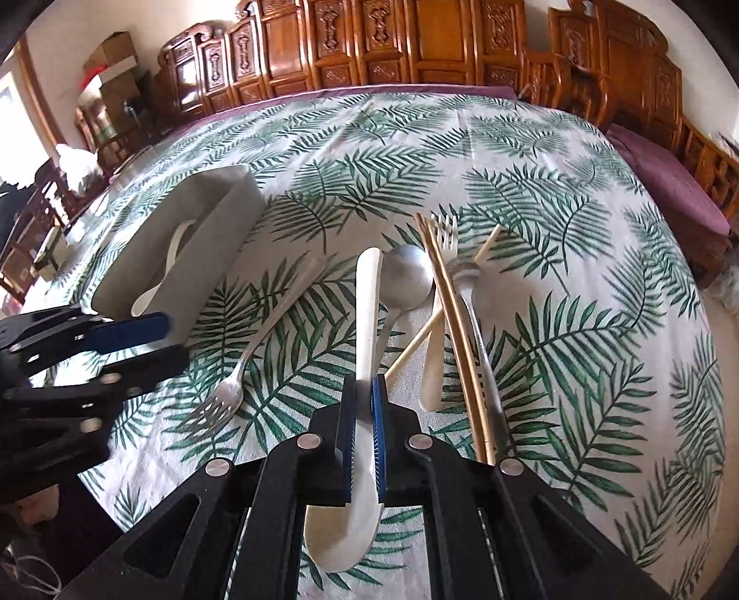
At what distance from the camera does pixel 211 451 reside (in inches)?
6.24

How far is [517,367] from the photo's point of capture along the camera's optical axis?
16.9 cm

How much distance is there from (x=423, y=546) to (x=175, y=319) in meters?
0.24

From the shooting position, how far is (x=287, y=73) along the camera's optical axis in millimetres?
1046

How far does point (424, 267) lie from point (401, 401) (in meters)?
0.10

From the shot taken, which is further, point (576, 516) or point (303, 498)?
point (303, 498)

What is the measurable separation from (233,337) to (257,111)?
0.67 metres

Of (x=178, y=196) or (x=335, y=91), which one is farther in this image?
(x=335, y=91)

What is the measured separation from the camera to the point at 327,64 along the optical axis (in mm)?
985

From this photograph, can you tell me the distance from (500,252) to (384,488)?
21.3cm

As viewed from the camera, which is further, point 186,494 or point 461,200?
point 461,200

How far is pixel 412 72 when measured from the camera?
36.75 inches

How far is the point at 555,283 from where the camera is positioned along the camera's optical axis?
202mm

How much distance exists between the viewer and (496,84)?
2.815 ft

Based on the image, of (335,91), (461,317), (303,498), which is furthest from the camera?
(335,91)

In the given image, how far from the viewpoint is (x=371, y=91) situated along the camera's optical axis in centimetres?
90.4

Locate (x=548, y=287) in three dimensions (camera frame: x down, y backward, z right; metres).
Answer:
(-0.011, -0.201, 0.141)

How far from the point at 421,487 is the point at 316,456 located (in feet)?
0.10

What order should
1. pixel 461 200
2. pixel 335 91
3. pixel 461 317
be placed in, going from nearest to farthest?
pixel 461 317, pixel 461 200, pixel 335 91

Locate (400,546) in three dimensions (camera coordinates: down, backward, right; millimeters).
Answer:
(133, -117, 18)

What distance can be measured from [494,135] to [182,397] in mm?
498

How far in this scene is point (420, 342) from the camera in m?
0.18

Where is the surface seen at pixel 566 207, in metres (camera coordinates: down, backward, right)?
(-0.103, -0.255, 0.214)
